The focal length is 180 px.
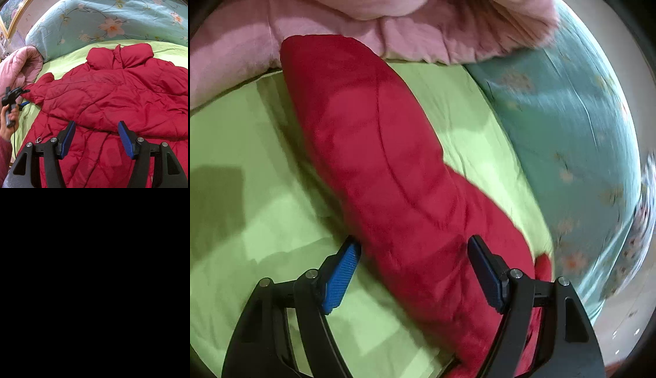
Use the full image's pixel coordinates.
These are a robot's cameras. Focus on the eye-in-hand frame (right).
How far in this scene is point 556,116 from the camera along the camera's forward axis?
22.9cm

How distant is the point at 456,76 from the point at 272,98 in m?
0.284

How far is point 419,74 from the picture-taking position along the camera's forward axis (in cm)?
22.7

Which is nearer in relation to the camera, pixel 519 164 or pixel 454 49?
pixel 454 49

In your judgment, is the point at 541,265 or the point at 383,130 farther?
the point at 541,265

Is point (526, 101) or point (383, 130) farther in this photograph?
point (526, 101)

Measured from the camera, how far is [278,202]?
9.8 centimetres

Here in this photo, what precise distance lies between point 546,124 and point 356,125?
32.6 cm

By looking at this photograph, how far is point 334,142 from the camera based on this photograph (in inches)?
3.45

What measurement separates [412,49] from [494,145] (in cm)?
20.8

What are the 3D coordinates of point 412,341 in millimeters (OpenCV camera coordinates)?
(-2, 148, 131)

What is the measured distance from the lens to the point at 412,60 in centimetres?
22.3

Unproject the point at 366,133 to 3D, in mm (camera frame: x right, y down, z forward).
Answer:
(-27, -32, 96)

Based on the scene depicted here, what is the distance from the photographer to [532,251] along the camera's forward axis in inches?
13.48

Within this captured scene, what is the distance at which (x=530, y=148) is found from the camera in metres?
0.291

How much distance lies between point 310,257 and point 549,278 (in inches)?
18.93

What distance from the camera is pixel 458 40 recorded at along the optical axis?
0.693 feet
